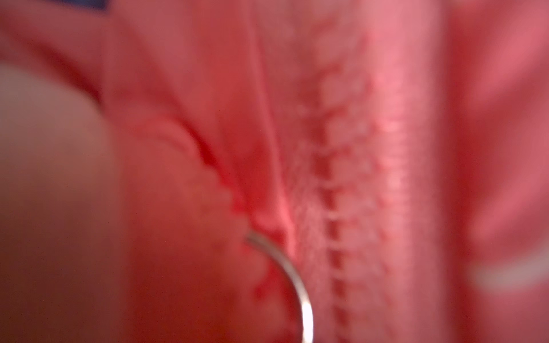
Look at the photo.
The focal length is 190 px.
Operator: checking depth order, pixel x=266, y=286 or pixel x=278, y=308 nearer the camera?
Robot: Looks like pixel x=278, y=308.
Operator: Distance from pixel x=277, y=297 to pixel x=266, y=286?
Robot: Just about 2.2 centimeters.
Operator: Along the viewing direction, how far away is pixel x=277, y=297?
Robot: Somewhere near 7.6 centimeters.
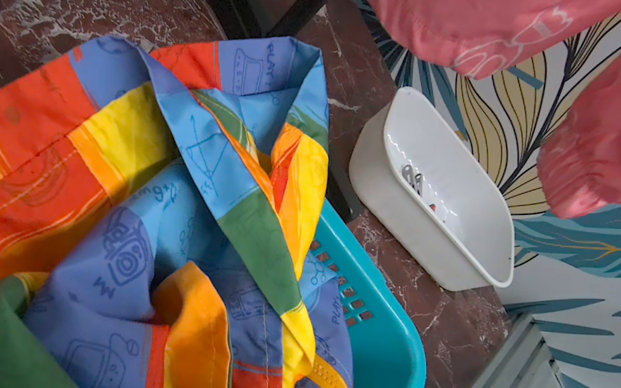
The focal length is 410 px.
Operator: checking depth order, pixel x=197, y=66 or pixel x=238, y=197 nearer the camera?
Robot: Looks like pixel x=238, y=197.
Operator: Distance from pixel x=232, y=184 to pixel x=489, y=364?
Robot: Just about 53.8 centimeters.
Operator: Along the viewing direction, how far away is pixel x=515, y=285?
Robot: Somewhere near 74.9 centimeters.
